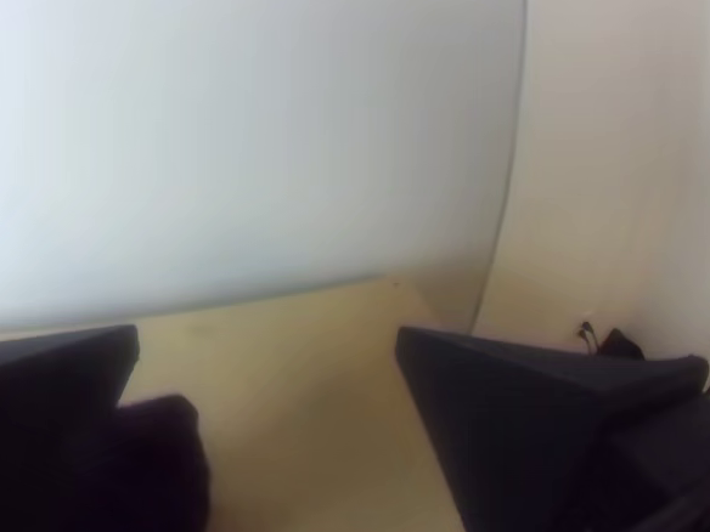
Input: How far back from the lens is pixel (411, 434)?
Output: Roughly 41.3 cm.
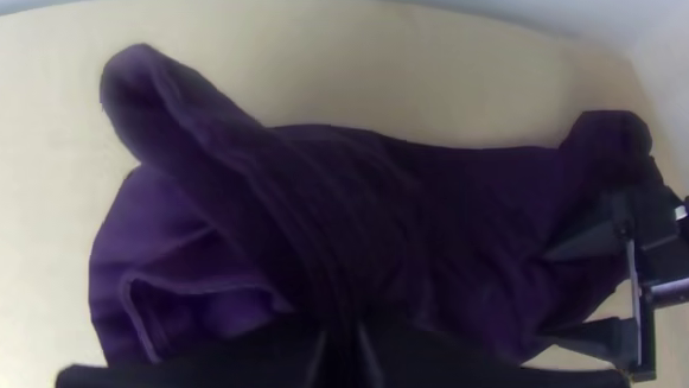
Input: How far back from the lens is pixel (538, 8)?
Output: Roughly 60.4 cm.
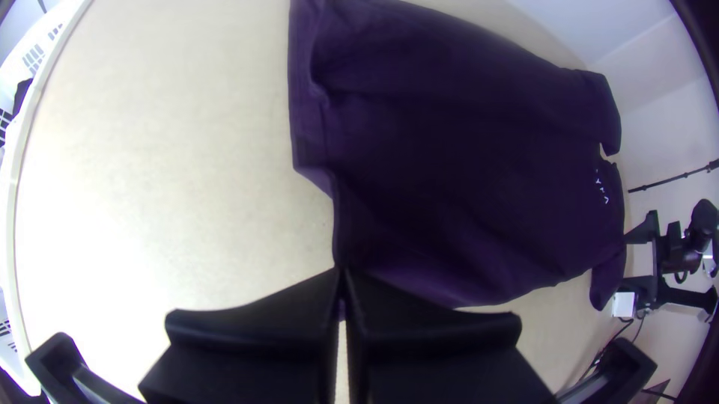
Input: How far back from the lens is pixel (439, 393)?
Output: Roughly 3.1 cm.
